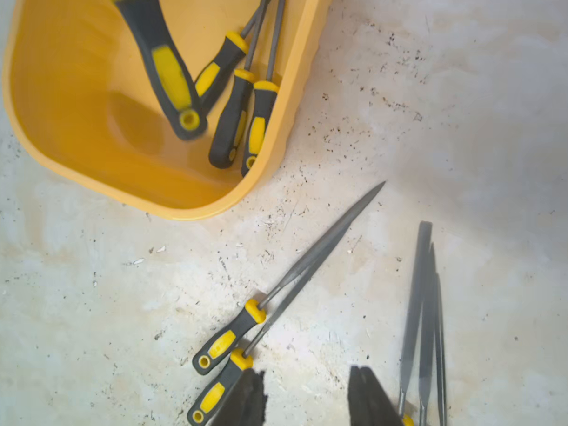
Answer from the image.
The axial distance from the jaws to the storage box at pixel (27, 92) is 0.129 m.
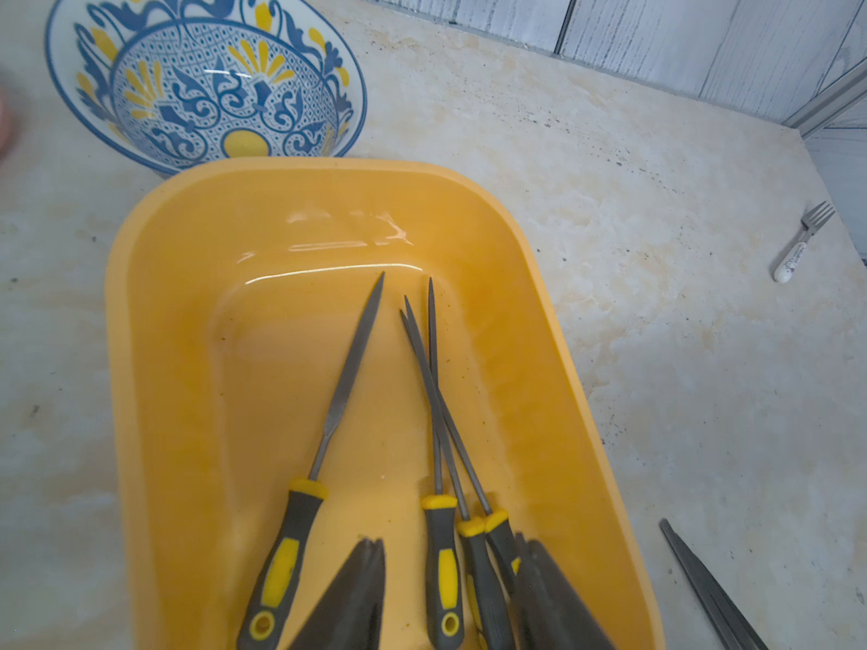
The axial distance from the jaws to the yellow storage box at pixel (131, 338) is 0.034 m.
